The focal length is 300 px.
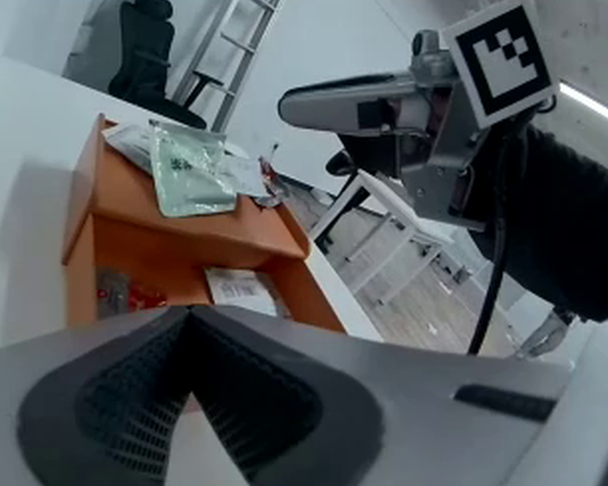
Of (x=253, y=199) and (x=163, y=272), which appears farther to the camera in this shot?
(x=253, y=199)

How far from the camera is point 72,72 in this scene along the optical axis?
4.667ft

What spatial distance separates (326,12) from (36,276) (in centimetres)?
307.1

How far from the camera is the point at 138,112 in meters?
0.50

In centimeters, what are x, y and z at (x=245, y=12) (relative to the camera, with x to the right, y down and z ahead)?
(-34.1, -180.6, 191.0)

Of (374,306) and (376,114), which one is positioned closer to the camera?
(376,114)

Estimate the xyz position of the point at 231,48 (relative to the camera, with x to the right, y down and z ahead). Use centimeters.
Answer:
(-50.2, -157.9, 206.8)

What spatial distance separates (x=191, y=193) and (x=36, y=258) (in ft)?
0.48

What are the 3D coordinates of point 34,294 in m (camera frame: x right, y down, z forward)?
(-0.185, 0.051, 0.162)

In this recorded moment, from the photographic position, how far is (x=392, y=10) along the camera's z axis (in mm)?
2741

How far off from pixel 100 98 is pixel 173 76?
196.2cm

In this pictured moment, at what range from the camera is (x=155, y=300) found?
234 mm

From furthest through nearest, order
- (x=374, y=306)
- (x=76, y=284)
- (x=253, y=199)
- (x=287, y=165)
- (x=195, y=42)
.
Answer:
1. (x=287, y=165)
2. (x=374, y=306)
3. (x=195, y=42)
4. (x=253, y=199)
5. (x=76, y=284)

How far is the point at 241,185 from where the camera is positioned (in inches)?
12.78

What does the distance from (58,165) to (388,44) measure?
3.71m

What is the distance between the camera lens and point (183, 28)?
173.9cm

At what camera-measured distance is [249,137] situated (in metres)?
2.90

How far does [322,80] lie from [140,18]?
1976mm

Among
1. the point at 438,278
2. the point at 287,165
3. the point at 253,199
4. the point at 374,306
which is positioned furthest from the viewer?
the point at 438,278

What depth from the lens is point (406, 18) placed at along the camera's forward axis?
2922 millimetres

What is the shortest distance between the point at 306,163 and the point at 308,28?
1.62 meters

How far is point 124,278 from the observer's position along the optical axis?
22.2 cm
